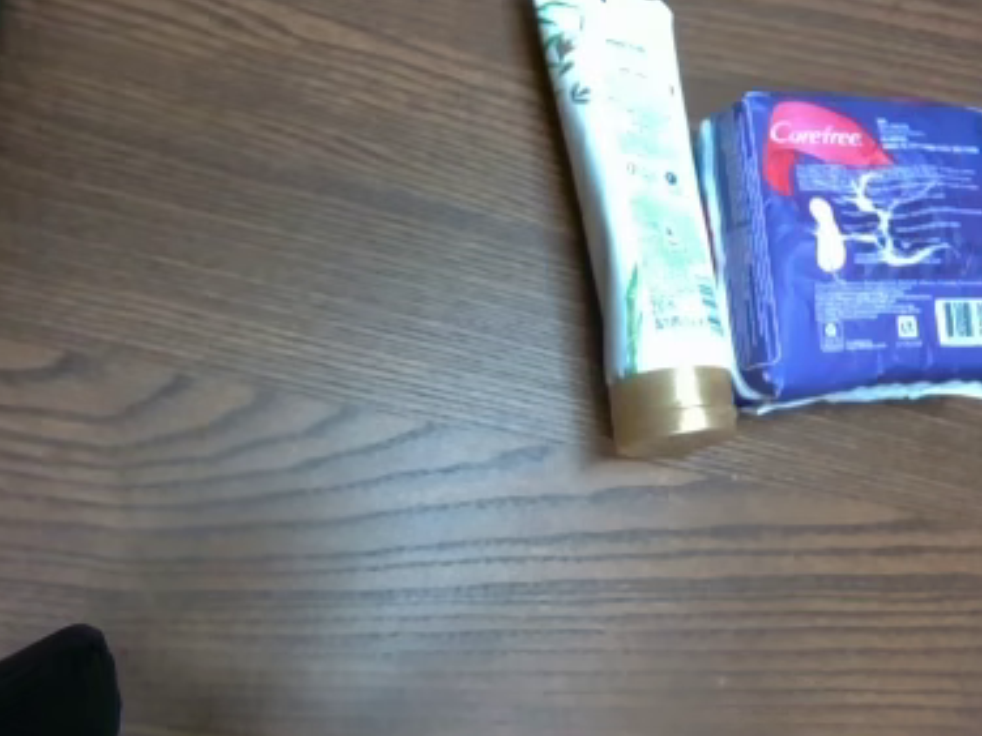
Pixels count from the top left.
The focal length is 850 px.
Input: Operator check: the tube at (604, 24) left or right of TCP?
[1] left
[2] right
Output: 2
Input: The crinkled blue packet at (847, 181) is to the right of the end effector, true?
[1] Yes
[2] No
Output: 1
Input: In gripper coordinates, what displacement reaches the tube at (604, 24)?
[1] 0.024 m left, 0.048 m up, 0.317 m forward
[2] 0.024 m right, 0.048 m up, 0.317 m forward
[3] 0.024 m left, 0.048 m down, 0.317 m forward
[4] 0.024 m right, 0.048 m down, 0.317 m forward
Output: 2
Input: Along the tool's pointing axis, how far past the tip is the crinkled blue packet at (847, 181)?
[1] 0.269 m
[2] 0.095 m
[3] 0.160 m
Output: 1
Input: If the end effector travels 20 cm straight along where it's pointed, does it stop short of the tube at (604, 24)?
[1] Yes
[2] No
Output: 1
